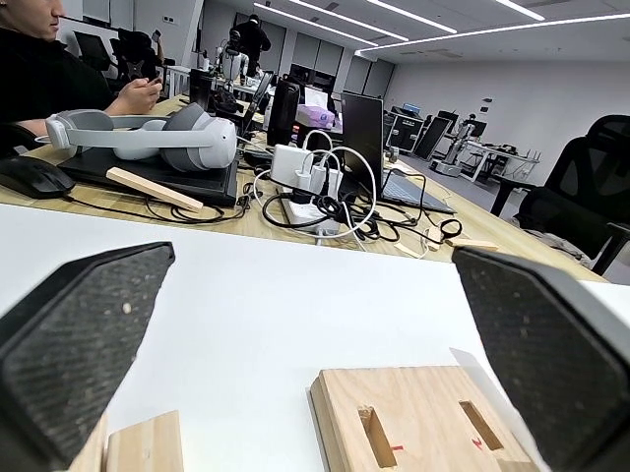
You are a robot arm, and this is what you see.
how far away is the spot at pixel column 381, row 393 from the spot at pixel column 125, row 264
Measure in inches. Roughly is fine. Digits only. 9
Checking: how far is the spot at pixel column 205, row 141 from my camera right now? Measure in inches. Roughly is fine. Digits only. 20
In this picture, how far from the camera is the spot at pixel column 496, row 285? Measure in inches. Roughly is fine. Digits only. 3
How far from the camera would you say the spot at pixel column 125, row 264 is? Measure in inches. Roughly is fine. Digits only. 3
What's the camera's distance to the spot at pixel column 381, row 393? Measure in inches. Roughly is fine. Digits only. 9
Which object, the spot at pixel column 142, row 331 or the spot at pixel column 146, row 189, has more distance to the camera? spot at pixel column 146, row 189
the depth at the spot at pixel column 428, row 420? Measure in inches. Roughly is fine. Digits only. 9
